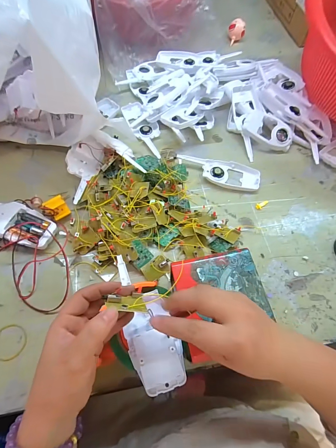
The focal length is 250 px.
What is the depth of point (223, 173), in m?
0.485
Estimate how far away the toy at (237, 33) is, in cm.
71.0
